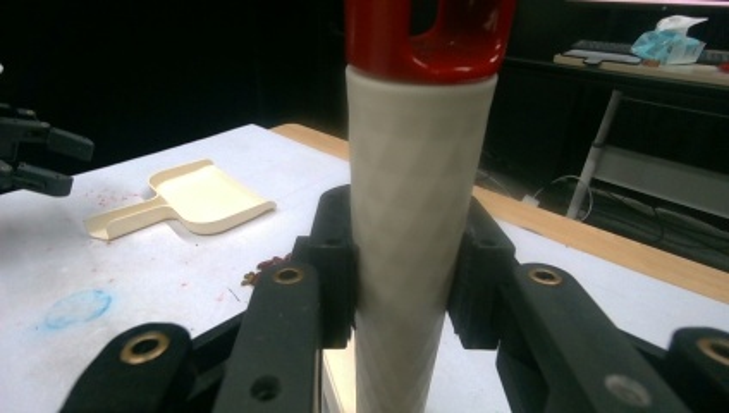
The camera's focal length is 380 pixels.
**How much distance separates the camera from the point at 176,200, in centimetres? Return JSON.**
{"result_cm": 48.6}

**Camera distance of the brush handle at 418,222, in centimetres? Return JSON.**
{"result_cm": 7.0}

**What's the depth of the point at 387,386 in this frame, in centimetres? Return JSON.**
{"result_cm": 9.7}

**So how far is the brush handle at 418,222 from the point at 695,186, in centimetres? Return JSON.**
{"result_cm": 172.8}

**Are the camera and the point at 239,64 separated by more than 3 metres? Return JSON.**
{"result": false}

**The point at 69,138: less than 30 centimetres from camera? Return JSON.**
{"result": false}

